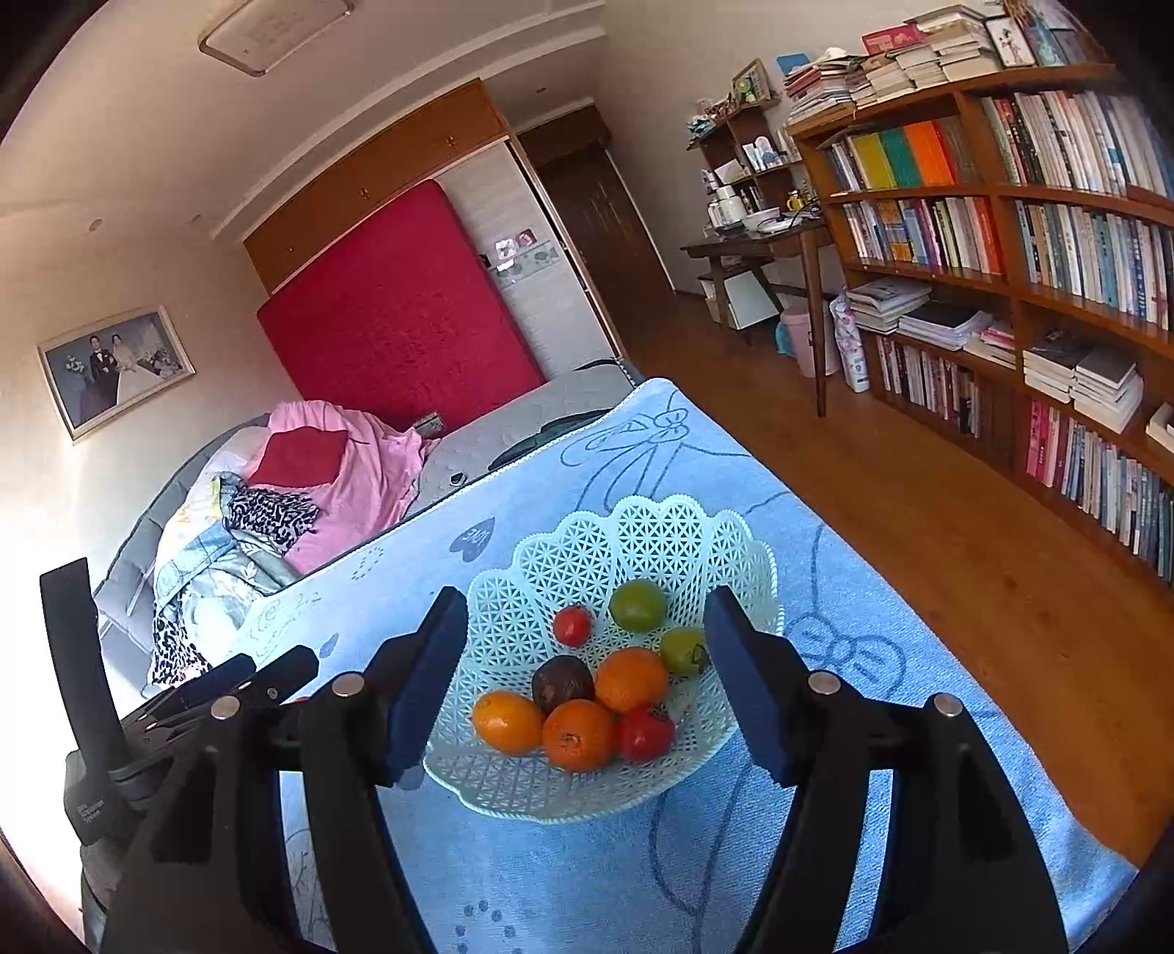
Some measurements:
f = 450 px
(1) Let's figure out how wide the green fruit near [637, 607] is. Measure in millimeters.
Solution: 35
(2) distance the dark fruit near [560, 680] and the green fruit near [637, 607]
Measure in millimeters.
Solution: 64
